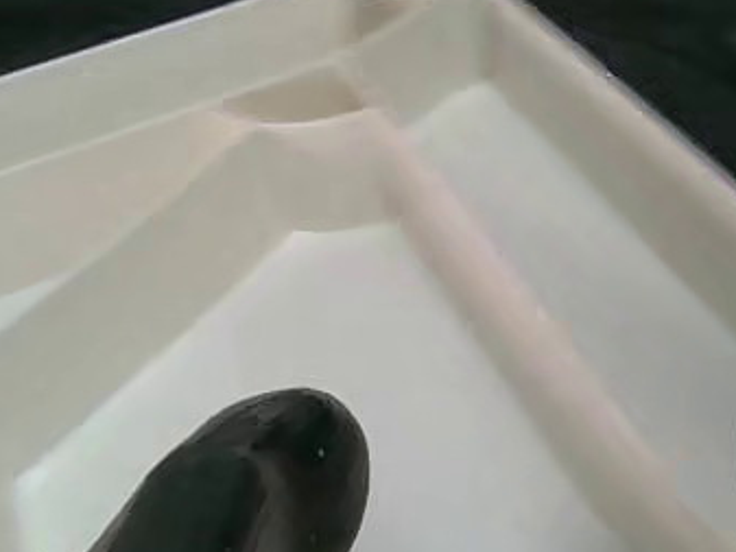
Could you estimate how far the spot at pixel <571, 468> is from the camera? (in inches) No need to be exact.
I'd estimate 6 inches.
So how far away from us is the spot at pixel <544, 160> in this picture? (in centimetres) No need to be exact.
I'd estimate 22 centimetres.
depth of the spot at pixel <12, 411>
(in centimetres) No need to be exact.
I'd say 18 centimetres.
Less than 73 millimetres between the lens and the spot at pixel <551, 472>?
no
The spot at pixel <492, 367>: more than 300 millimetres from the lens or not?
no
